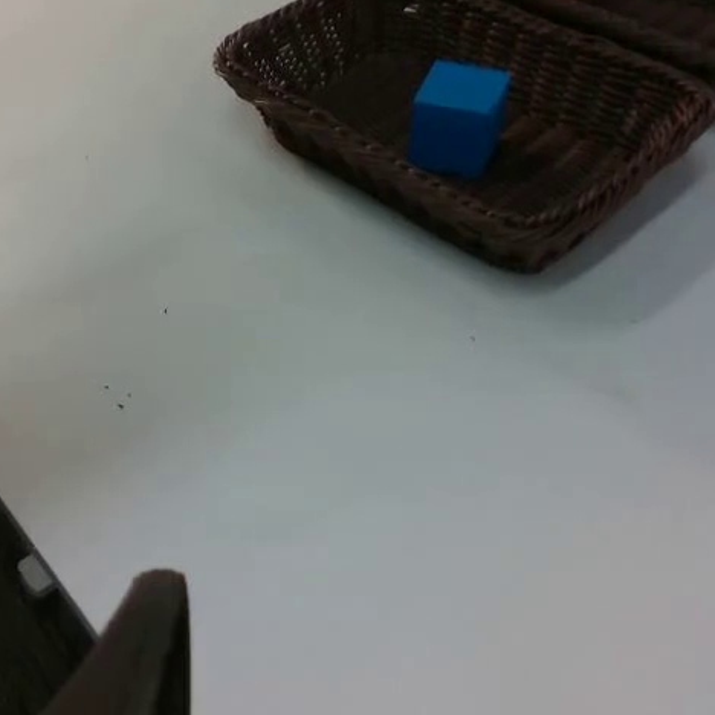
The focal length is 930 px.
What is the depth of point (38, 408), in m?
0.526
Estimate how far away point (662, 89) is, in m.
0.587
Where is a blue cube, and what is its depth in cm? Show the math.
Position in the image: (460, 103)
Endpoints: (448, 173), (466, 64)
Apparent span = sqrt((466 - 448)^2 + (173 - 64)^2) = 110 px
Real span ≈ 6.9 cm
Depth = focal length * real span / apparent span = 930 * 6.9 / 110 = 58.3 cm
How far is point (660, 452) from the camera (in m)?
0.475
